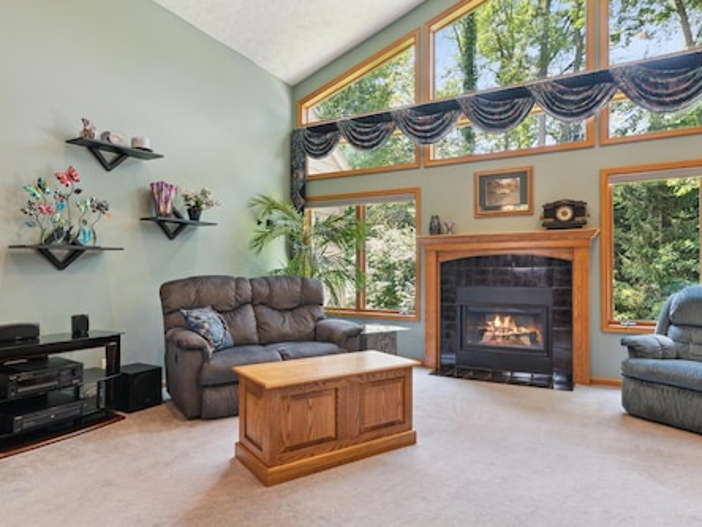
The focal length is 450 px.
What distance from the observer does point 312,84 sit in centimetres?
603

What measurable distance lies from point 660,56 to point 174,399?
5.11 metres

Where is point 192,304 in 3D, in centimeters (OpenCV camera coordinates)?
(-141, 37, 403)

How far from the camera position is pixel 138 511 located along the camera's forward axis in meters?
2.16

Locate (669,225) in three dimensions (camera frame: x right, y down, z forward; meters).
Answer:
(3.07, -0.37, 4.34)

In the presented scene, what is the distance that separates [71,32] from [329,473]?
395cm

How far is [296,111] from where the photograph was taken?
6170mm

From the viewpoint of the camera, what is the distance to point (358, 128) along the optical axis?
5.47m

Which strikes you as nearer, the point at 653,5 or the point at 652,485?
the point at 652,485

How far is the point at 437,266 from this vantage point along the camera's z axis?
206 inches

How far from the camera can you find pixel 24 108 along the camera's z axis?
3443mm

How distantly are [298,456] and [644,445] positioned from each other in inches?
89.5

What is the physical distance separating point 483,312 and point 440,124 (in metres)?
2.15

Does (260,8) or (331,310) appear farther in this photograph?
(331,310)

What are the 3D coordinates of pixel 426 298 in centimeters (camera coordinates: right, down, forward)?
(88, 41, 531)

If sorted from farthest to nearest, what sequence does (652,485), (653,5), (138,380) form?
(653,5), (138,380), (652,485)

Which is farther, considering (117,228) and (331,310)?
(331,310)

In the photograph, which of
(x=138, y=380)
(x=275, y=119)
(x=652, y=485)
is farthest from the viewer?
(x=275, y=119)

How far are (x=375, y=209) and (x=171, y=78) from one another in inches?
108

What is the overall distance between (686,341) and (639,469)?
163cm

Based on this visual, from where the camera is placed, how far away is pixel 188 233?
15.7ft

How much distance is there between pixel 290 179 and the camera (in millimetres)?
6135

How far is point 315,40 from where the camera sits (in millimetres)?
5377
